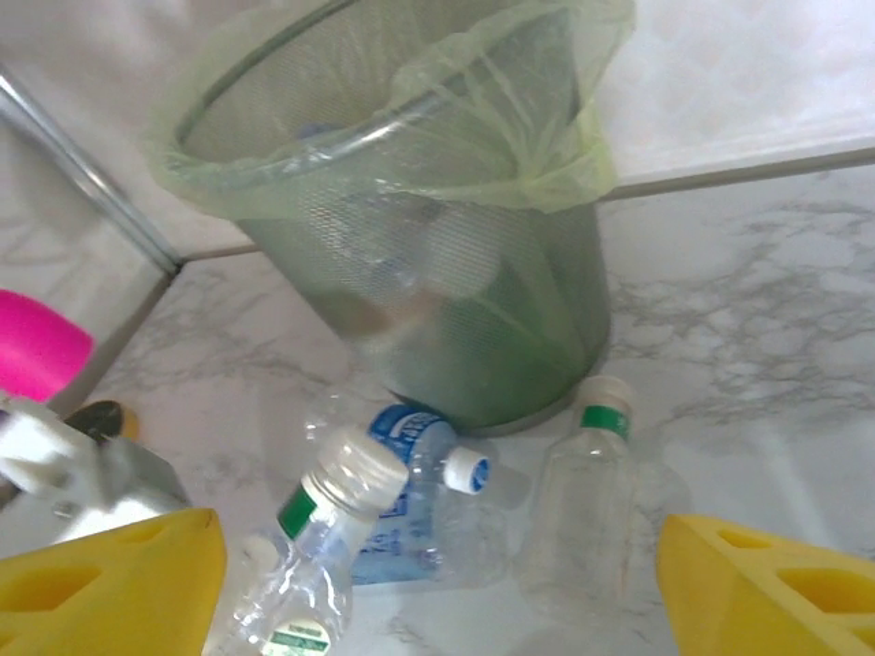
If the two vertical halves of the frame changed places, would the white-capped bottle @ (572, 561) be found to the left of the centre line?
yes
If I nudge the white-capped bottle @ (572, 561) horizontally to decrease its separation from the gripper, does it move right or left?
left
